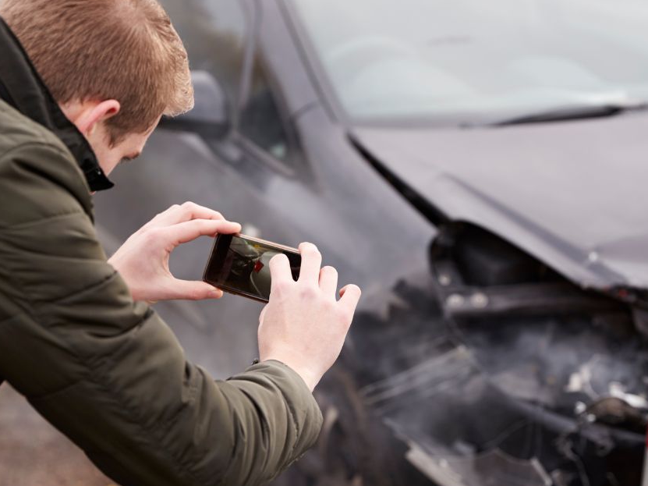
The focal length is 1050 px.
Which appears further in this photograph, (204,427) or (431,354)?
(431,354)

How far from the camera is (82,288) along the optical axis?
1210 millimetres

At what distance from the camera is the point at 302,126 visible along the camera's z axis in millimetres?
2807

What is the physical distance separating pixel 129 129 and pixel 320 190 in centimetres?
128

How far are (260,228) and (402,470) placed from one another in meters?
0.78

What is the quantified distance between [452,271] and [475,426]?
0.37 metres

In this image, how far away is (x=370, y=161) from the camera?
105 inches

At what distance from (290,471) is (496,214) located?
890 millimetres

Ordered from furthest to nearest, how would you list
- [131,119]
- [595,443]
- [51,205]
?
1. [595,443]
2. [131,119]
3. [51,205]

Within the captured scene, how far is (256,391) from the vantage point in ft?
4.51

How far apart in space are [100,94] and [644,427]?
143 centimetres

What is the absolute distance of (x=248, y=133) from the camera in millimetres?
3006

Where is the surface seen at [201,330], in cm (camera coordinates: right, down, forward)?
(-35, 25, 302)

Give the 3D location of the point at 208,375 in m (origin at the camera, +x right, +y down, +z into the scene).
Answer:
(-0.15, 0.17, 1.35)

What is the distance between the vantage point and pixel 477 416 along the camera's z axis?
2324mm

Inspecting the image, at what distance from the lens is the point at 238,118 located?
3.06 m

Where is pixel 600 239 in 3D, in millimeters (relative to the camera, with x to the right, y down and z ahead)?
(611, -7, 2320)

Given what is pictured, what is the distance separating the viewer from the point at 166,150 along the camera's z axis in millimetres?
3230

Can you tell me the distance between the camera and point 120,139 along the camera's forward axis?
1448 mm

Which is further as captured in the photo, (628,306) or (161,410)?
(628,306)

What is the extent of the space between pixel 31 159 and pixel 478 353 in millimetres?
1435

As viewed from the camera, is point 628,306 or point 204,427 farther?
point 628,306

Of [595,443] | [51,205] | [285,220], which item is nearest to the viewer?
[51,205]
